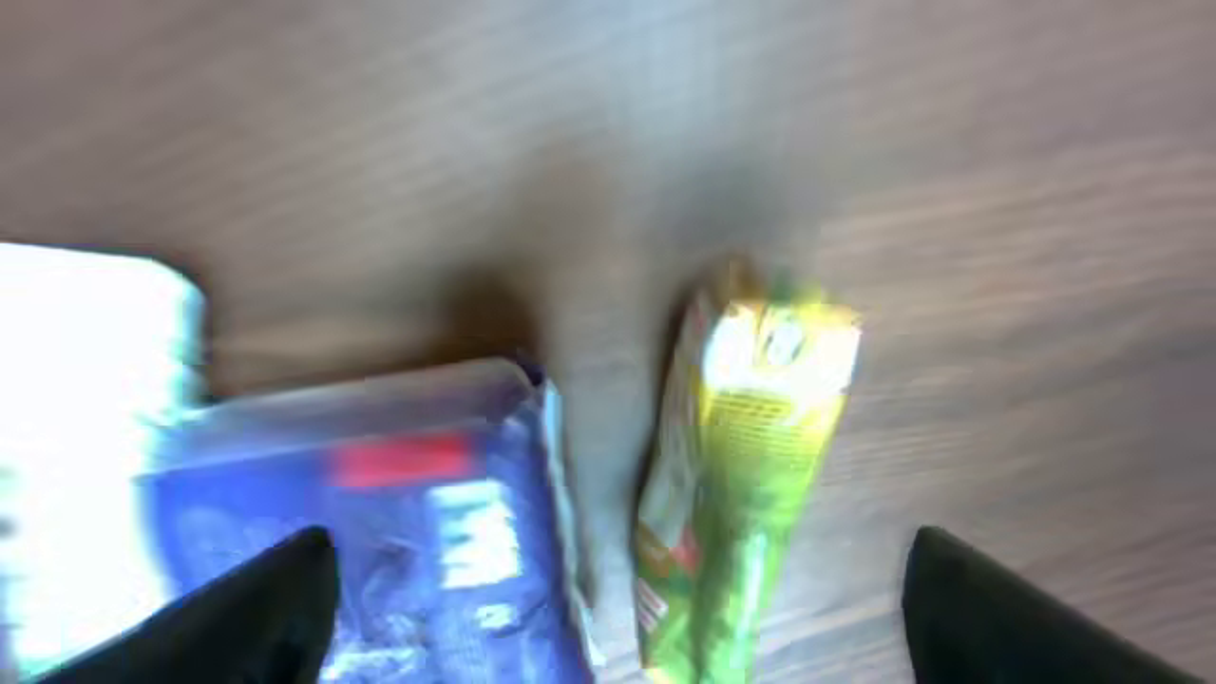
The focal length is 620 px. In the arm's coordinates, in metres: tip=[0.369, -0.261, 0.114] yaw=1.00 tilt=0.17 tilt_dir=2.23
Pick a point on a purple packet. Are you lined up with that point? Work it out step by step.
Purple packet: pixel (380, 523)
Spot straight below the gripper: (587, 332)
Error right in the image ≈ -0.060 m
Error up in the image ≈ -0.038 m
Image right, in the arm's axes = (cos(yaw), sin(yaw)) = (cos(1.00), sin(1.00)) = (0.540, 0.841)
Image up, in the arm's axes = (-sin(yaw), cos(yaw)) = (-0.841, 0.540)
Move = error right × image right + error up × image up = -0.060 × (0.540, 0.841) + (-0.038) × (-0.841, 0.540) = (0.000, -0.071) m
Goal = tip + move = (0.369, -0.261) + (0.000, -0.071) = (0.369, -0.332) m
Length of the move = √(0.000² + (-0.071)²) = 0.071 m
Lined up (within 0.02 m)? 0.071 ≥ 0.02, so no
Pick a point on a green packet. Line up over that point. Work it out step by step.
Green packet: pixel (747, 474)
Spot straight below the gripper: (587, 332)
Error right in the image ≈ 0.042 m
Error up in the image ≈ -0.023 m
Image right, in the arm's axes = (cos(yaw), sin(yaw)) = (cos(1.00), sin(1.00)) = (0.540, 0.841)
Image up, in the arm's axes = (-sin(yaw), cos(yaw)) = (-0.841, 0.540)
Move = error right × image right + error up × image up = 0.042 × (0.540, 0.841) + (-0.023) × (-0.841, 0.540) = (0.042, 0.023) m
Goal = tip + move = (0.369, -0.261) + (0.042, 0.023) = (0.411, -0.238) m
Length of the move = √(0.042² + 0.023²) = 0.048 m
Lined up before the move (within 0.02 m)? 0.048 ≥ 0.02, so no
